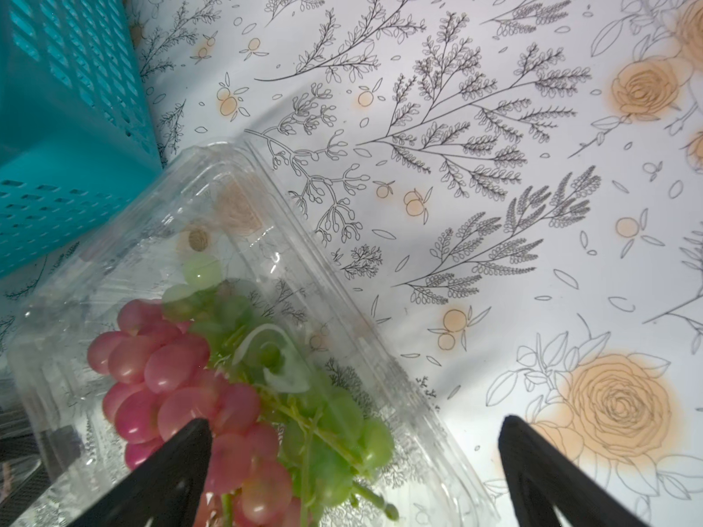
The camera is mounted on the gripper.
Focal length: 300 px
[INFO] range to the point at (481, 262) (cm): 15.3
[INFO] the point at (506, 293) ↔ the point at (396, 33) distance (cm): 15.4
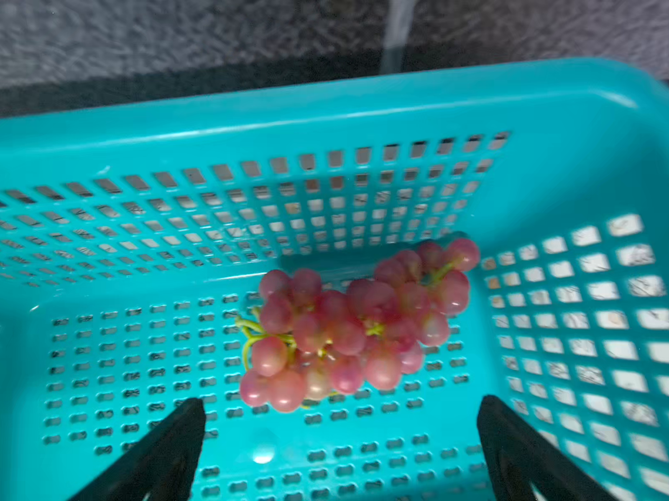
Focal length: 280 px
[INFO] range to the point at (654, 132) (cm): 10.1
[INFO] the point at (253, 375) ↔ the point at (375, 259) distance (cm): 11.0
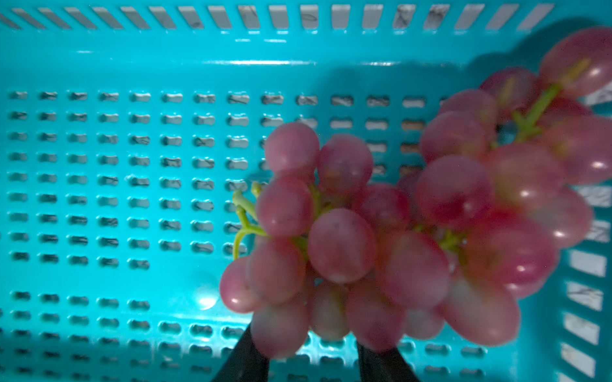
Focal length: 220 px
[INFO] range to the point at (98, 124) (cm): 11.0
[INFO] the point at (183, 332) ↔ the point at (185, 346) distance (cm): 0.6
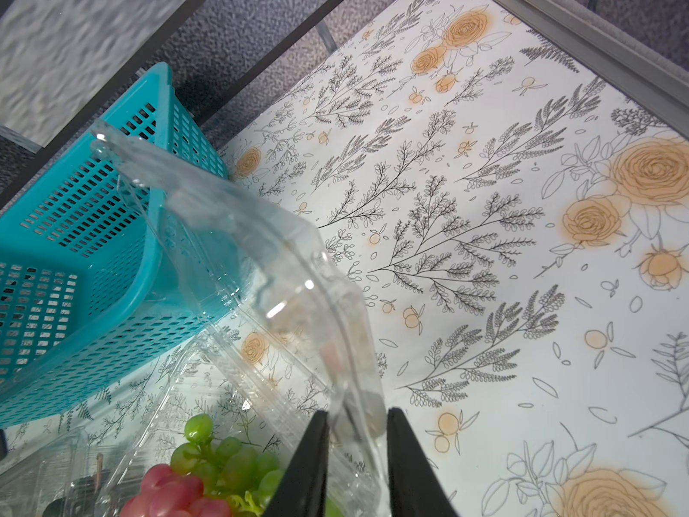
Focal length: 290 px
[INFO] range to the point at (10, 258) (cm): 38.5
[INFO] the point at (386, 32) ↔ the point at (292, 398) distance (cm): 35.3
